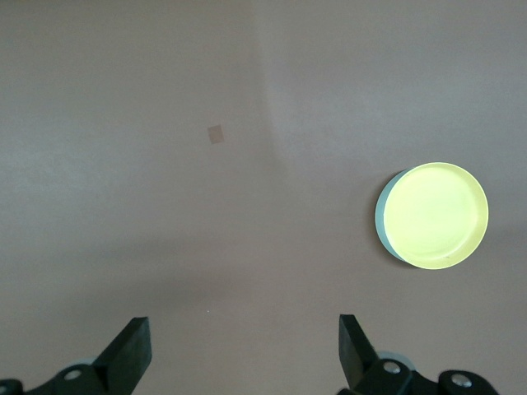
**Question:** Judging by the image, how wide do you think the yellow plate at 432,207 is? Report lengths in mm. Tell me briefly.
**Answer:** It's about 198 mm across.

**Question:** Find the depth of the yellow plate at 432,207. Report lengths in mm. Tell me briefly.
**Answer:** 568 mm, roughly.

